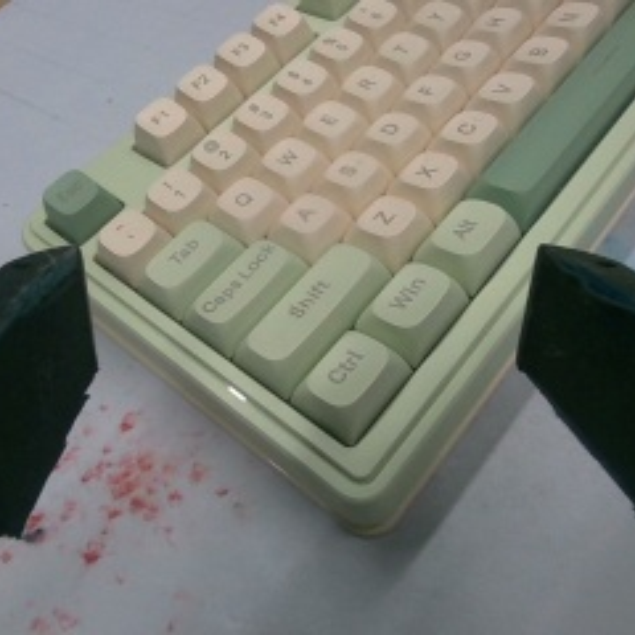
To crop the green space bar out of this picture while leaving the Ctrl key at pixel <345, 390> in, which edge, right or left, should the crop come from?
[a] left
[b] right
[b] right
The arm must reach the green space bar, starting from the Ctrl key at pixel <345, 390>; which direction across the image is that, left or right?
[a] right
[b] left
[a] right
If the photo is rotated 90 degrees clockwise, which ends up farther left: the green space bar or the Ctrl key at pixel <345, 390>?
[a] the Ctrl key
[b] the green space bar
[a] the Ctrl key
